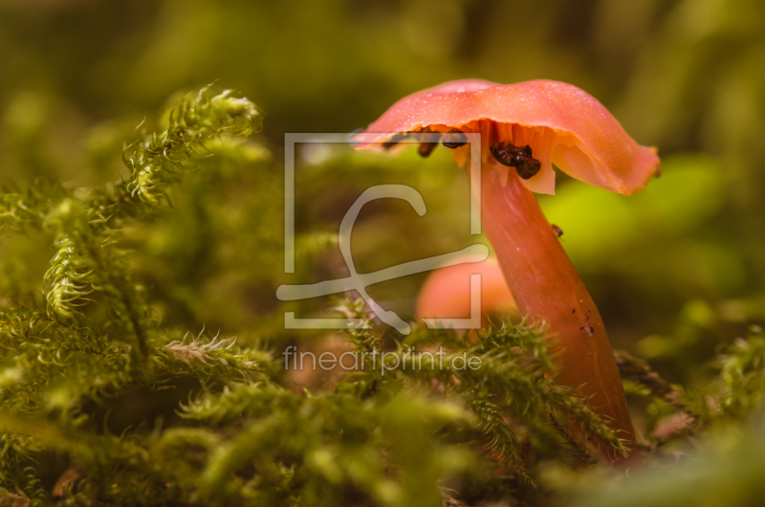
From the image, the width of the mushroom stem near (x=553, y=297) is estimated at 7 mm.
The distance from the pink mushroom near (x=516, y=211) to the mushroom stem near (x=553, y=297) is 10 mm.
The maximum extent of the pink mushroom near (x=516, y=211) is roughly 38 mm.
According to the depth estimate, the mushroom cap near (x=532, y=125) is 60 mm from the camera.
